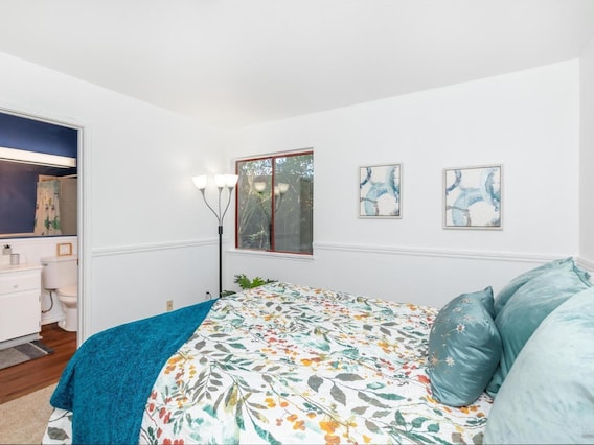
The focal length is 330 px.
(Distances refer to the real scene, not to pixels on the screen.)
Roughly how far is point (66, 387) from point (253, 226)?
2813mm

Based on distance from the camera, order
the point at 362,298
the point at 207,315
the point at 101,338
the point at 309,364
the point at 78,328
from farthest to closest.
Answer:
the point at 78,328 > the point at 362,298 > the point at 207,315 > the point at 101,338 > the point at 309,364

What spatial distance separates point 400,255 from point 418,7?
79.9 inches

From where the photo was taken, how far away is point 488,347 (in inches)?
42.9

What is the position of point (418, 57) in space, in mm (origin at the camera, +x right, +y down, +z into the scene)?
(888, -1205, 2447)

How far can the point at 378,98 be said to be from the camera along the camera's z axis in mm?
3235

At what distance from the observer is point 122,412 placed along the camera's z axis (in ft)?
4.16

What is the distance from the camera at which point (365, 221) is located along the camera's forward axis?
133 inches

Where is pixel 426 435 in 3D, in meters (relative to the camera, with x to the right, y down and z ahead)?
(0.36, 0.60, 0.94)

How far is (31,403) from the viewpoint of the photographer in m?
2.20

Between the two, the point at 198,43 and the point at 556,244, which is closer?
the point at 198,43

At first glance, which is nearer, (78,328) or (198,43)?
(198,43)

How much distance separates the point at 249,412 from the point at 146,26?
7.18 ft

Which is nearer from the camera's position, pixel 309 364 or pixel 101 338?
pixel 309 364

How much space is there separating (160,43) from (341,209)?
2195 millimetres

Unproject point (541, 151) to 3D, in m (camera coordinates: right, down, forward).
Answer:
(1.90, -0.55, 2.64)

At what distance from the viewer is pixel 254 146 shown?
4092 millimetres

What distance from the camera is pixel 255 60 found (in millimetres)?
2445

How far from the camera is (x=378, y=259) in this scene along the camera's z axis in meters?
3.29

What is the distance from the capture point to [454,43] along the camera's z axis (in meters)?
2.26

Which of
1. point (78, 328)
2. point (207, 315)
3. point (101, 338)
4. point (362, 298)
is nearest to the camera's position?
point (101, 338)

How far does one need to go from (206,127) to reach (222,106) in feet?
2.20

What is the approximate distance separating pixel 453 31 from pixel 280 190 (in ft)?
7.77
